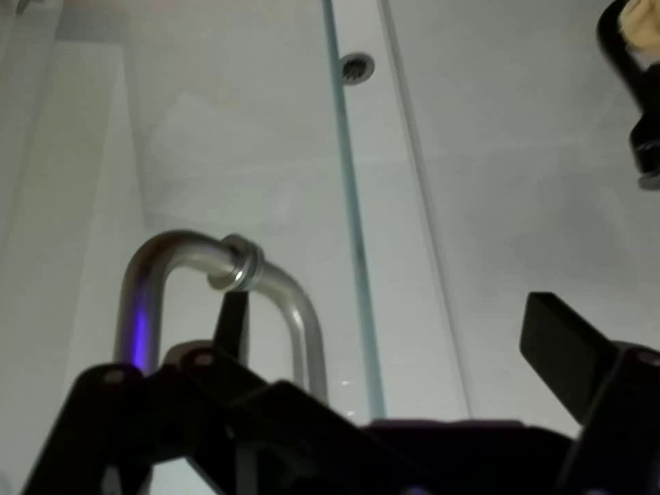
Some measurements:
<question>Please report the distance between the lens and point (552, 318). (Unit: inches) A rough figure will do. Format: JSON</question>
<answer>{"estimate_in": 6}</answer>
<question>Checking: how far is point (577, 363) from my camera right now in inches? A rough figure will do. Format: JSON</question>
<answer>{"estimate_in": 5}</answer>
<question>I wonder if point (302, 469) is further away from the camera than point (542, 346). Format: JSON</question>
<answer>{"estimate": false}</answer>
<question>Next, the distance between point (183, 368) and point (542, 346). (Unit: inches) A rough figure will do. Format: JSON</question>
<answer>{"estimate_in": 4}</answer>
<question>In this photo, does point (229, 339) lie less than 2 inches from the point the shot was taken from? Format: JSON</question>
<answer>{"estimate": false}</answer>
<question>What's the camera's distance to point (183, 368) in inches? A rough figure will do. Format: JSON</question>
<answer>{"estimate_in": 4}</answer>
